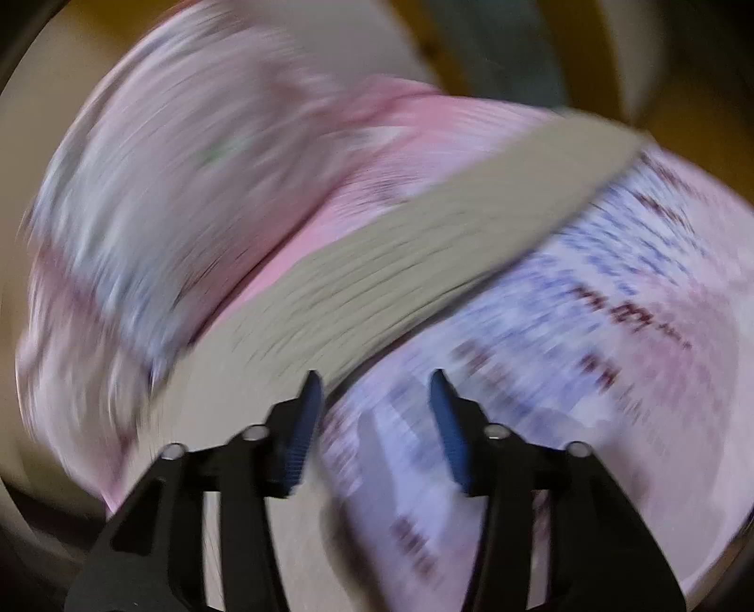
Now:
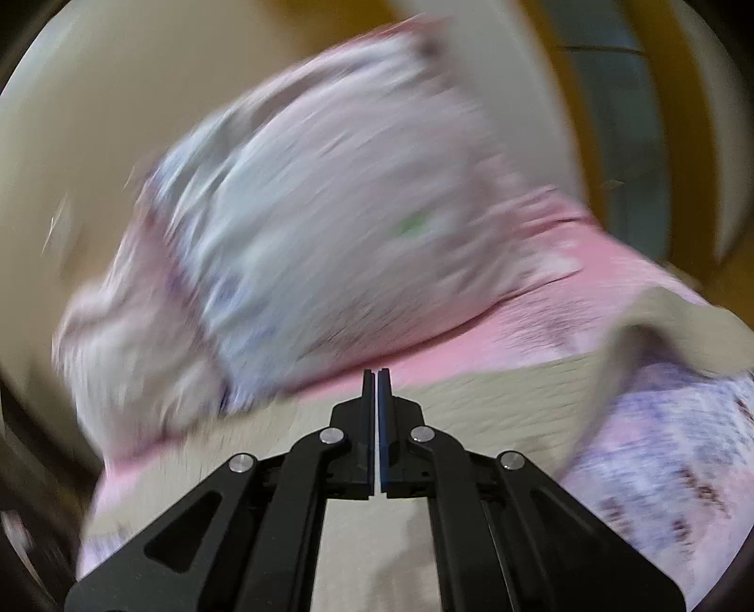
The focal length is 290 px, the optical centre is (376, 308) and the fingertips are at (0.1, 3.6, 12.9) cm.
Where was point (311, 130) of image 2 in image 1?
[126, 113]
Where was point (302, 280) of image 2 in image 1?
[150, 239]
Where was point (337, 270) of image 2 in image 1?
[173, 216]
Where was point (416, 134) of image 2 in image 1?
[209, 73]
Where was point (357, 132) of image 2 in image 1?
[159, 96]
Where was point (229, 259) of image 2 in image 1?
[101, 250]
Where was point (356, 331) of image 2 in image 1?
[207, 263]
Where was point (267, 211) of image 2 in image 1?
[113, 191]
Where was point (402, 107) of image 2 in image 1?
[196, 56]
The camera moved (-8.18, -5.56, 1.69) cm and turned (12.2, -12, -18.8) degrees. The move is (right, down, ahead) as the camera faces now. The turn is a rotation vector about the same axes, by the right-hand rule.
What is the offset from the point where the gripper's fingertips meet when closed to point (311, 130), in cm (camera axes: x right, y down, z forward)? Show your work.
Same point in image 1: (126, 113)
Lens distortion: too large to triangulate
Depth by eye ≈ 23.1 cm
Right of the camera ≈ -6.1 cm
Down from the camera ≈ -16.7 cm
From the fingertips = (right, down, depth) − fingertips = (-6.1, -16.7, 23.1) − (0.1, 3.6, 12.9) = (-6.2, -20.3, 10.2) cm
Would closing now pinch that exact spot? no
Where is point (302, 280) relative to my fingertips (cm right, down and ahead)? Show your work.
Same point in image 1: (150, 239)
Lens distortion: too large to triangulate
Depth by eye ≈ 26.5 cm
Right of the camera = (x − centre x) × depth / focal length = (302 − 376) × 26.5 / 290 = -6.8 cm
Down from the camera = (y − centre y) × depth / focal length = (280 − 308) × 26.5 / 290 = -2.6 cm
From the fingertips = (right, down, depth) − fingertips = (-6.8, -2.6, 26.5) − (0.1, 3.6, 12.9) = (-6.9, -6.2, 13.6) cm
Would closing now pinch that exact spot? no
